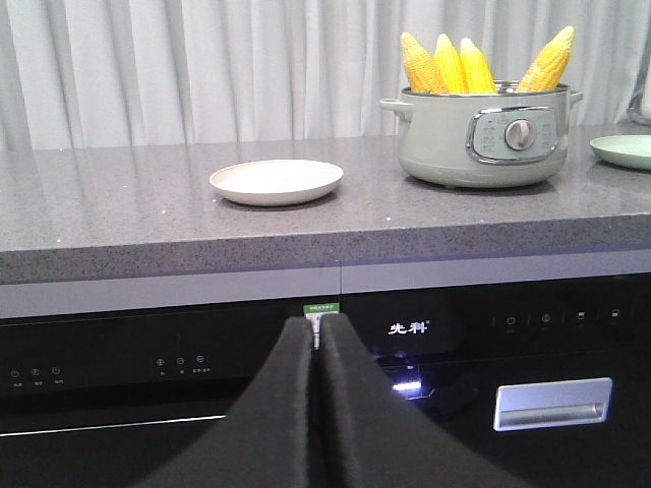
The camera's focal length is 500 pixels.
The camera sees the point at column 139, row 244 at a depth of 57.7 cm.
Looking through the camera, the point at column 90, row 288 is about 59.4 cm away.
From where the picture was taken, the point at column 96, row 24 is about 108.3 cm away.
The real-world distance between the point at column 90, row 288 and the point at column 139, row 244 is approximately 8.4 cm.
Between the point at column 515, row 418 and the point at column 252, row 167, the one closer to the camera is the point at column 515, row 418.
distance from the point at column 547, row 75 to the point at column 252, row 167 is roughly 46.0 cm
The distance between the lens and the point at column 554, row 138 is 69.1 cm.
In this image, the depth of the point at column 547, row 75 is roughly 73.0 cm.
